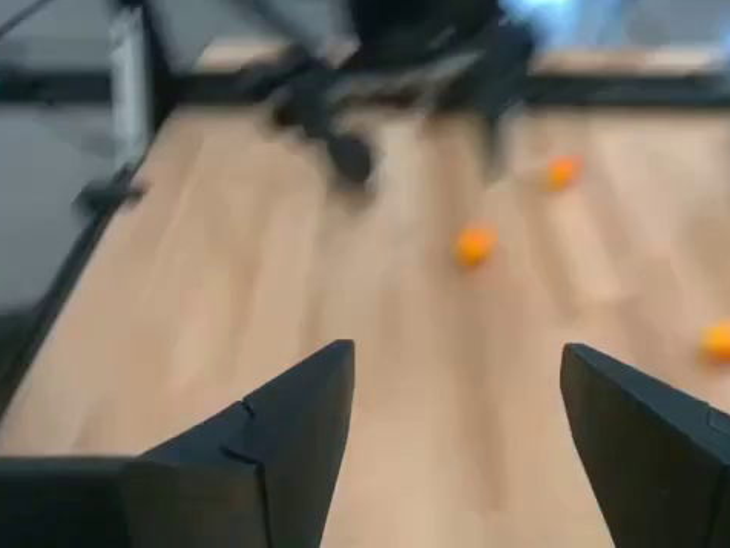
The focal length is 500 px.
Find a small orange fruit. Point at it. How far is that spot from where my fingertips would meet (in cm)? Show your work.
Where the fingertips would meet: at (469, 360), depth ≈ 10.9 cm
Small orange fruit: at (477, 238), depth ≈ 43.7 cm
Forward = object depth - fingertip depth = 43.7 - 10.9 = 32.8 cm
Right of the fingertips ≈ 3.9 cm
Down from the fingertips ≈ -5.1 cm
Distance = √(forward² + right² + down²) = √(32.8² + 3.9² + (-5.1)²) = 33.4 cm
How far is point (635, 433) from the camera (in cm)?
7.6
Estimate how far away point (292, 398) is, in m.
0.07
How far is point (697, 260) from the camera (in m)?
0.46
